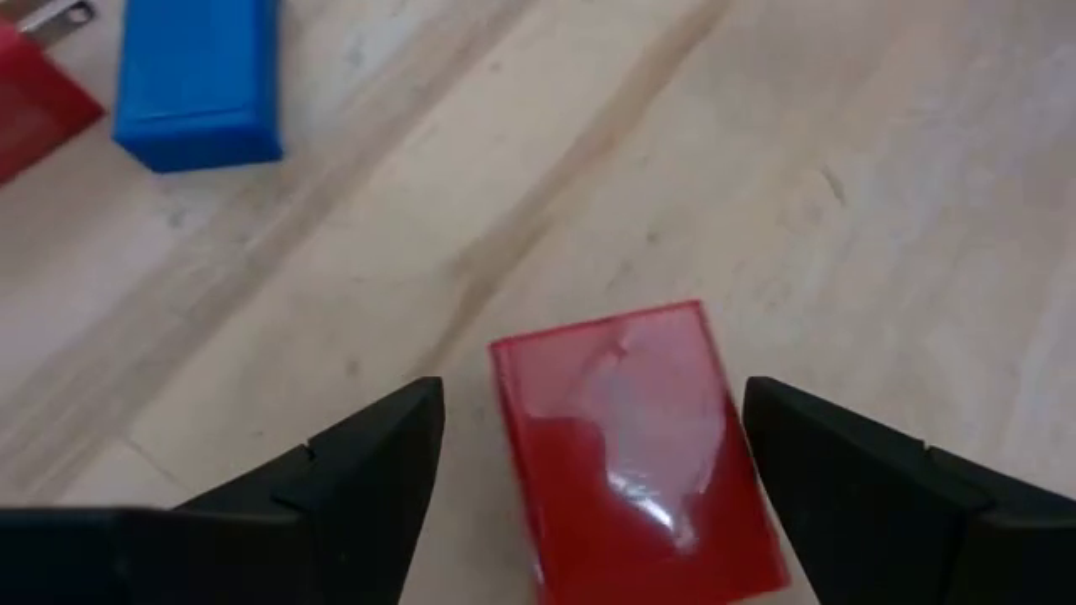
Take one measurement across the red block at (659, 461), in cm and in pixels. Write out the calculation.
Actual span ≈ 4.3 cm
Endpoints: (522, 491), (745, 443)
Apparent span = √((745 − 522)² + (491 − 443)²) = 228 px
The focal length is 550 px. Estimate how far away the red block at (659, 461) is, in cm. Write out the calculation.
Depth = focal length × actual span / apparent span = 550 × 4.3 / 228 = 10.4 cm
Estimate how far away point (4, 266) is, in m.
0.136
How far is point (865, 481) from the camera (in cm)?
7.1
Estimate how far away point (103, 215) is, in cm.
14.2
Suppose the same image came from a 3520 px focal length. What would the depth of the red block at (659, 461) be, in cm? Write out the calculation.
Depth = focal length × actual span / apparent span = 3520 × 4.3 / 228 = 66.4 cm
